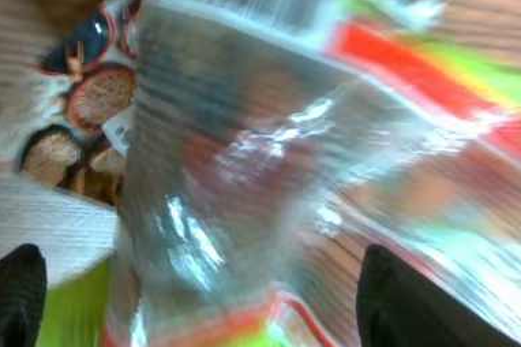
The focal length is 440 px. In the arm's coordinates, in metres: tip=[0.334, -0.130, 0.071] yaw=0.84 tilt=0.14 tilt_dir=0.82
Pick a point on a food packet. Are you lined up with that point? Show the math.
Food packet: at (480, 172)
Spot straight below the gripper: (164, 123)
Gap right in the image: about 0.148 m
Gap up in the image: about -0.043 m
Image right, in the arm's axes = (cos(yaw), sin(yaw)) = (cos(0.84), sin(0.84)) = (0.667, 0.745)
Image up, in the arm's axes = (-sin(yaw), cos(yaw)) = (-0.745, 0.667)
Move = gap right * image right + gap up * image up = 0.148 * (0.667, 0.745) + (-0.043) * (-0.745, 0.667) = (0.131, 0.082) m
New position = tip + move = (0.334, -0.130) + (0.131, 0.082) = (0.465, -0.048) m
Length of the move = sqrt(0.131^2 + 0.082^2) = 0.155 m
Lined up (within 0.02 m)? 0.155 >= 0.02, so no
